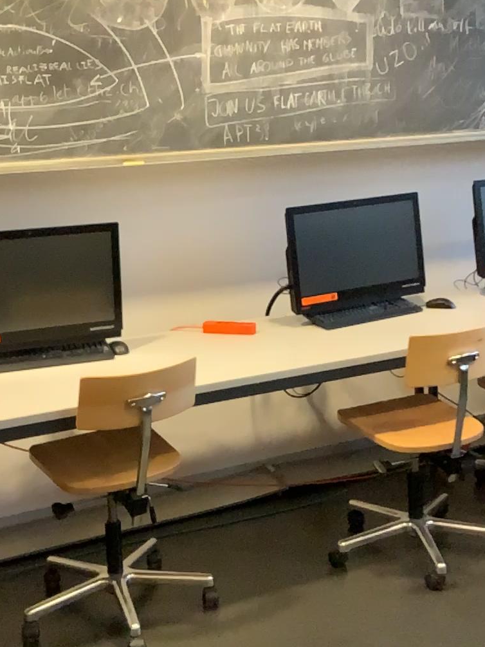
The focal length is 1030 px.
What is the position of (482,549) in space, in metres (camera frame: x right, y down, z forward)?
(0.80, 0.75, 3.54)

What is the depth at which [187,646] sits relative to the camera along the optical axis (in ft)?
9.91

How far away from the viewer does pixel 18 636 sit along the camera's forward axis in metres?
3.10

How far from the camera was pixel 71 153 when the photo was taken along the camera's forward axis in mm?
3413

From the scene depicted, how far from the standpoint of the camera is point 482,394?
4.34 meters

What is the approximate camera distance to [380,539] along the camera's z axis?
11.7 feet

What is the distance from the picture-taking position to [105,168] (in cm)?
368

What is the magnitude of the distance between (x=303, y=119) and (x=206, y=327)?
34.4 inches

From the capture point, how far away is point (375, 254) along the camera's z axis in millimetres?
3830

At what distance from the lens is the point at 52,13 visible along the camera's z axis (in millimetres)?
3302

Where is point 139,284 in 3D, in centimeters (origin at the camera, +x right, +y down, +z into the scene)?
(-39, -15, 392)

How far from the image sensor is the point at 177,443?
421 centimetres

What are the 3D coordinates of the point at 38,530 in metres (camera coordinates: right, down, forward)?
(-0.71, 0.72, 3.67)
